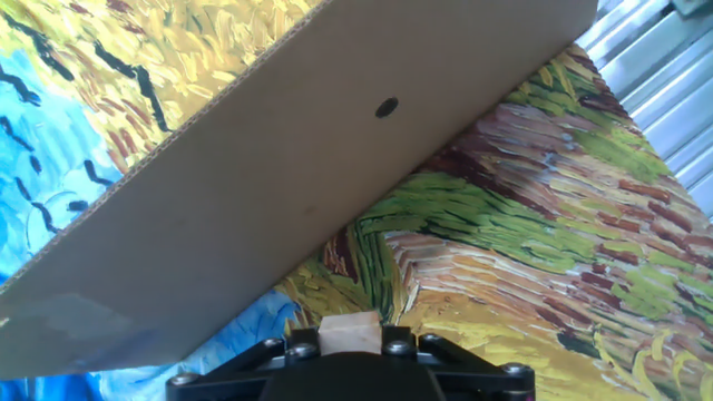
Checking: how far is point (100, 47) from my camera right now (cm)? It's about 53.2 cm away.
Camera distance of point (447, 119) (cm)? It's about 48.8 cm away.
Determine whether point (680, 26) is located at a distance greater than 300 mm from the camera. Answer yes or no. yes
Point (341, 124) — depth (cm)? About 37.9 cm.
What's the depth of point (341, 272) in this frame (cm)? Roughly 54.6 cm from the viewpoint.
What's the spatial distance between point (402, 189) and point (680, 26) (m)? Best guess: 0.329 m.
